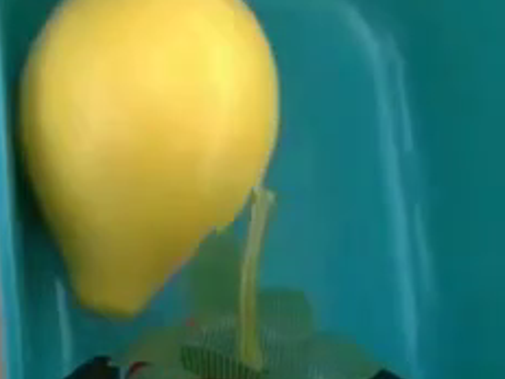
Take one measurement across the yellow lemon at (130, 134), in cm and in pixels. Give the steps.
Real size ~ 4.3 cm
Edge pixels: (32, 191), (270, 55)
Size in the image = sqrt((270 - 32)**2 + (191 - 55)**2) = 274 px
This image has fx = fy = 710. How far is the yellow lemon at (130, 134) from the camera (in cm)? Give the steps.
Depth = focal length * real size / size in the image = 710 * 4.3 / 274 = 11.1 cm
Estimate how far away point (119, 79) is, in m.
0.102
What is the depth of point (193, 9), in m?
0.105
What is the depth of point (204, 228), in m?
0.112
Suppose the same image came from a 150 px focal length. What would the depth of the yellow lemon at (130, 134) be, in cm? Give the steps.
Depth = focal length * real size / size in the image = 150 * 4.3 / 274 = 2.4 cm
